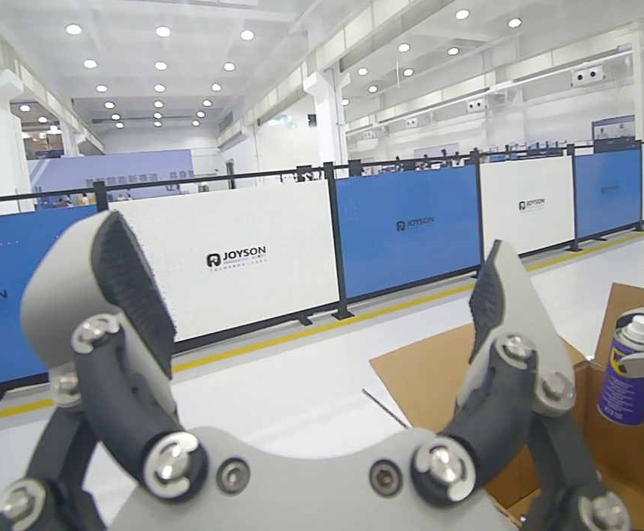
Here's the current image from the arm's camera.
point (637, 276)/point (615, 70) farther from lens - Point (615, 70)
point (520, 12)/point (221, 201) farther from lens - Point (520, 12)
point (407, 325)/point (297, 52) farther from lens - Point (297, 52)
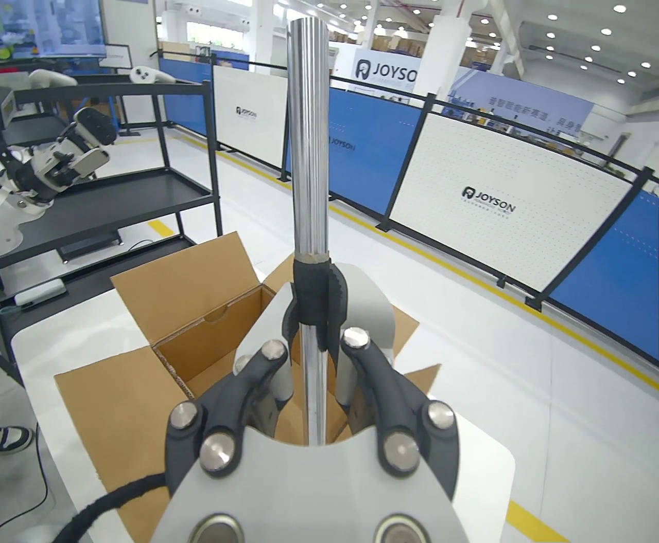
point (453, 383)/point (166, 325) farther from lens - Point (453, 383)
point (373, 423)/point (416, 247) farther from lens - Point (416, 247)
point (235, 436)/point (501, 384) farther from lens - Point (501, 384)
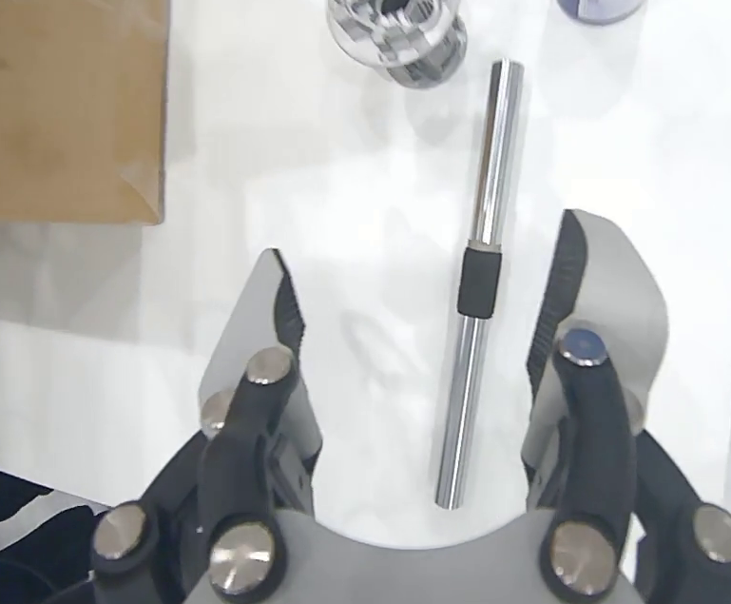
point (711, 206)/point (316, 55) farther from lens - Point (316, 55)
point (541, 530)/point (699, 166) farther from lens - Point (699, 166)
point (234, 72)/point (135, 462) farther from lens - Point (135, 462)
